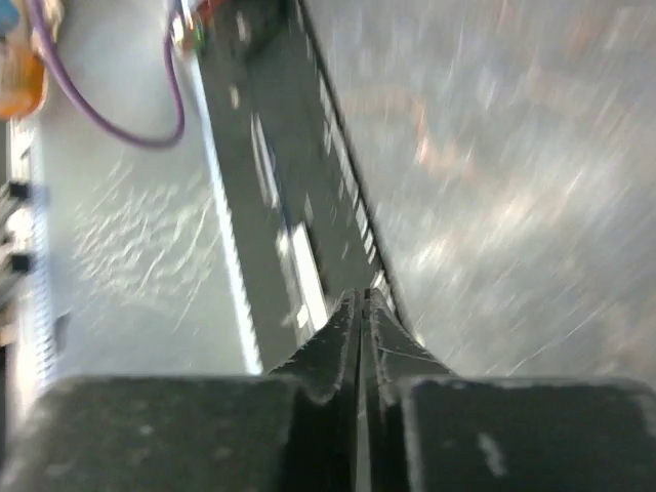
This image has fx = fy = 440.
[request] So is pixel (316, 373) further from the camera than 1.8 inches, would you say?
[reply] Yes.
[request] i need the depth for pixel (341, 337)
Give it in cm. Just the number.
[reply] 10
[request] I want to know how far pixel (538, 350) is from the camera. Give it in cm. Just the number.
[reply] 20
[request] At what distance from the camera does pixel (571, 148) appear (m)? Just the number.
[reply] 0.19
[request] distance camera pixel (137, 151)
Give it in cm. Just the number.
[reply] 46
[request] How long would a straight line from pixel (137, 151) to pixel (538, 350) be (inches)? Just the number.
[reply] 16
